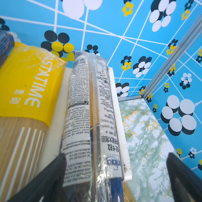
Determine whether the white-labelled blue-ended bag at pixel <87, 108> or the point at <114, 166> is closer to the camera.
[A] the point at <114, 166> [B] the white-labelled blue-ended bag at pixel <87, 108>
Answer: [A] the point at <114, 166>
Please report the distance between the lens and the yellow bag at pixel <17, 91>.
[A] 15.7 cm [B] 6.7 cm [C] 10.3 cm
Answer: [A] 15.7 cm
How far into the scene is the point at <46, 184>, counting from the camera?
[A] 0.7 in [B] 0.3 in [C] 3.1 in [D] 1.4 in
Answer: [C] 3.1 in
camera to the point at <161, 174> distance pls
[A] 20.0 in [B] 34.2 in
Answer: [A] 20.0 in
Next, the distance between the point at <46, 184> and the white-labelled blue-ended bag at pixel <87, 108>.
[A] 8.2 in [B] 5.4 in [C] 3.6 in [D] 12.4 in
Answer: [C] 3.6 in
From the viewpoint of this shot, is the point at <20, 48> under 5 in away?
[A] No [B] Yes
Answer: [A] No
